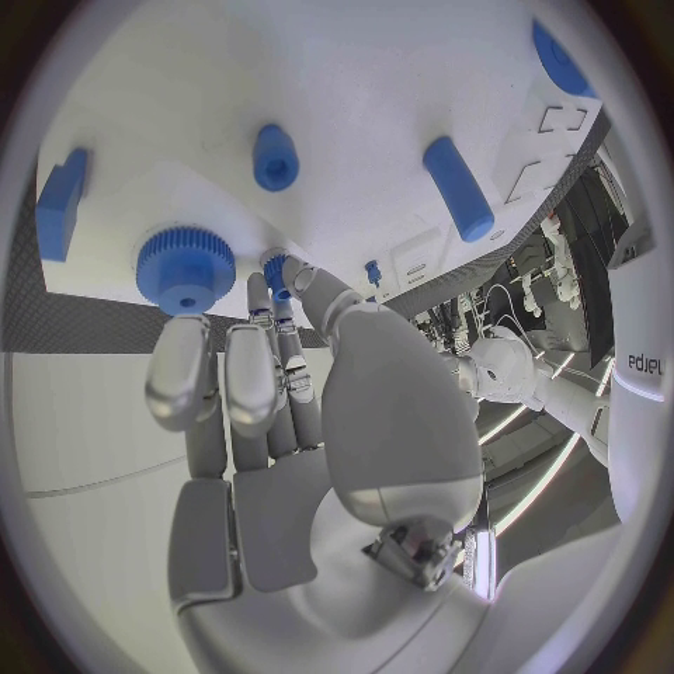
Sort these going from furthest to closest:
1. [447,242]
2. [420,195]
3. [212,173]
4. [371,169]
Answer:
1. [447,242]
2. [420,195]
3. [371,169]
4. [212,173]

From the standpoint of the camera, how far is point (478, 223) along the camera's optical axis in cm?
5.6

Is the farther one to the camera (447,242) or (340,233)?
(447,242)

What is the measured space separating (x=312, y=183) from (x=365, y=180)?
0.085 feet

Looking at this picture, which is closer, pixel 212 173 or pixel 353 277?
pixel 212 173

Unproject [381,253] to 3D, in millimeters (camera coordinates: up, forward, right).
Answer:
(65, 172, 48)

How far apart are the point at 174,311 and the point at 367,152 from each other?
4.92 inches

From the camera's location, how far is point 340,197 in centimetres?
8.7

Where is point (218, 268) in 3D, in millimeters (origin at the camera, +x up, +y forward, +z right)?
(32, 96, -65)

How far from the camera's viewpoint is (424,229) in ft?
0.49

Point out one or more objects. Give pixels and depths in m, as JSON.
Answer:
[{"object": "blue cylinder", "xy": [459, 190], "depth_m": 0.058}, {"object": "short blue stud", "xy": [274, 156], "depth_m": 0.041}, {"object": "blue toothed gear wheel", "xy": [186, 268], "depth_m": 0.079}, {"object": "small blue plastic peg", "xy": [274, 266], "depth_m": 0.116}]

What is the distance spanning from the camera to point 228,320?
0.20 m

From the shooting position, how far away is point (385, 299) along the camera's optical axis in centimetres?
32.2

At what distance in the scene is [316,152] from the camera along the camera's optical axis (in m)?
0.06

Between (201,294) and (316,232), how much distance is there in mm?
74

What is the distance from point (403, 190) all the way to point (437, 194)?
25 mm

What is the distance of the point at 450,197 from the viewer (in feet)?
0.20

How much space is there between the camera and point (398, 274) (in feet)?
0.71
